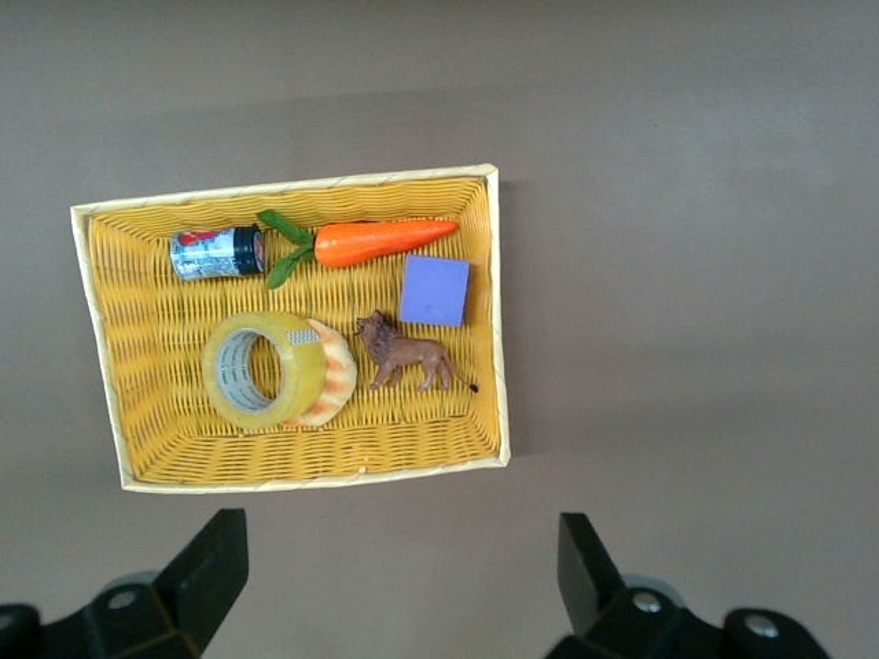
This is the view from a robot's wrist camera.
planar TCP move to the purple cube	right: 0.006 m, up: 0.067 m
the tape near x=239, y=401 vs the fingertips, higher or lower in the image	higher
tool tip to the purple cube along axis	0.346 m
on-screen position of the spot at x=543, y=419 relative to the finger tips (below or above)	above
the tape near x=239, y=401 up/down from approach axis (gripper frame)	down: 0.050 m
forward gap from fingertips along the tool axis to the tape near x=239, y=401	0.355 m
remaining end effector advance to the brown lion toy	0.376 m
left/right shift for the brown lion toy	left: 0.037 m
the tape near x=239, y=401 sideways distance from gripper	left: 0.186 m
